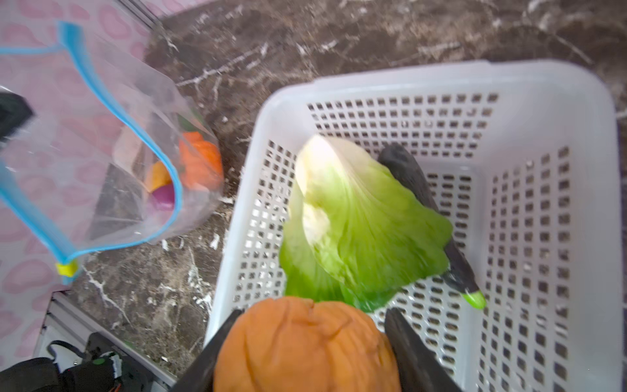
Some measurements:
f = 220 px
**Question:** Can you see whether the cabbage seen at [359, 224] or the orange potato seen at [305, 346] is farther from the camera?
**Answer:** the cabbage

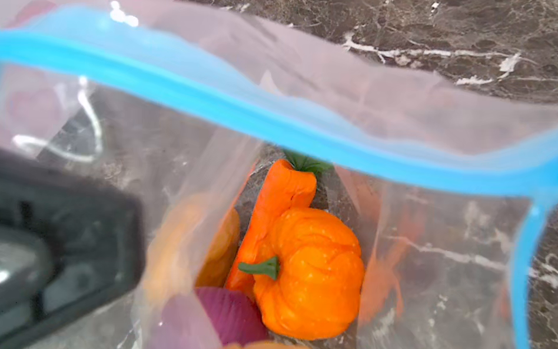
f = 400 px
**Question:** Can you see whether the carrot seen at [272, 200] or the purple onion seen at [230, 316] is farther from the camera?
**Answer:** the carrot

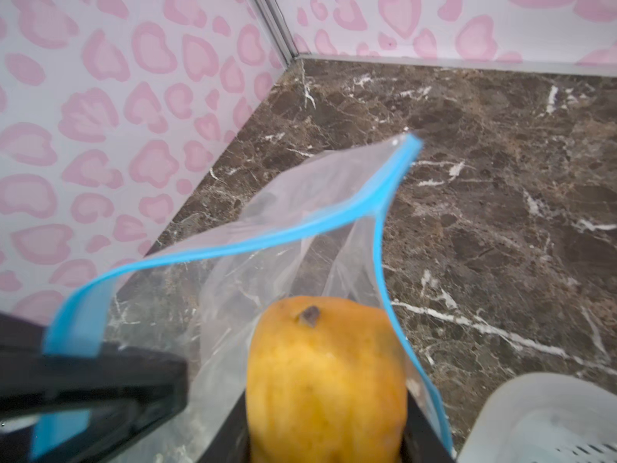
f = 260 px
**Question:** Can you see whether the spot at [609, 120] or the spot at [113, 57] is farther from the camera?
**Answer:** the spot at [113, 57]

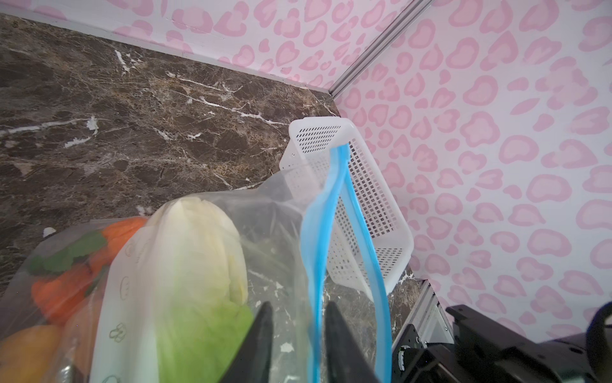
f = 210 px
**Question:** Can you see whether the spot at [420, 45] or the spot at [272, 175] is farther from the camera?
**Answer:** the spot at [420, 45]

